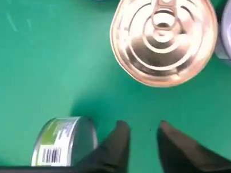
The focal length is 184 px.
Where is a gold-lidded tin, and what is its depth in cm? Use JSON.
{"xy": [163, 37], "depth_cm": 15.0}
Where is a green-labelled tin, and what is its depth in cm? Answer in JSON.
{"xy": [65, 143], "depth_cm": 13.7}
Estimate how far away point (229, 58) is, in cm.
16.4
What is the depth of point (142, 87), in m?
0.20
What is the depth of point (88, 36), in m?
0.19
